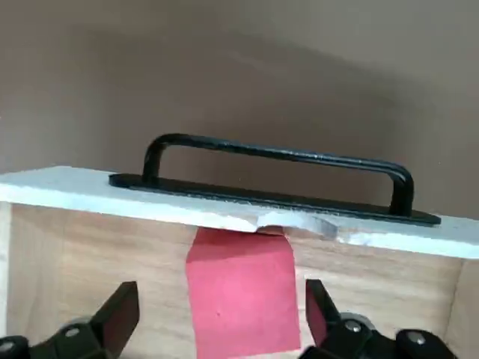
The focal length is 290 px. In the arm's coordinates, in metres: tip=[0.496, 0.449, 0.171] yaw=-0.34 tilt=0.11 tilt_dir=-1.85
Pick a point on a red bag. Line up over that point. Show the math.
Red bag: at (241, 291)
Where the gripper would land: (224, 281)
Gap right in the picture ≈ 0.009 m
Gap up in the picture ≈ -0.006 m
Picture right, in the arm's axes = (cos(yaw), sin(yaw)) = (cos(-0.34), sin(-0.34)) = (0.943, -0.333)
Picture up, in the arm's axes = (-sin(yaw), cos(yaw)) = (0.333, 0.943)
Move = gap right · picture right + gap up · picture up = 0.009 · (0.943, -0.333) + (-0.006) · (0.333, 0.943) = (0.006, -0.009) m
Target = tip + move = (0.496, 0.449) + (0.006, -0.009) = (0.502, 0.440) m
Distance to move = √(0.006² + (-0.009)²) = 0.011 m
Lined up before the move (within 0.02 m)? 0.011 < 0.02, so yes
